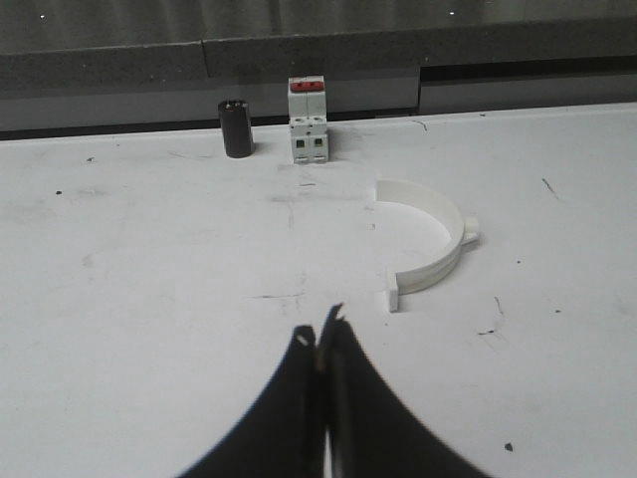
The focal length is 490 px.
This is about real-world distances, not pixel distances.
distance pixel [454, 336] to pixel [250, 399] - 5.0 in
pixel [250, 399] depth estimate - 10.8 in
more remote of pixel [462, 283] and pixel [286, 129] - pixel [286, 129]
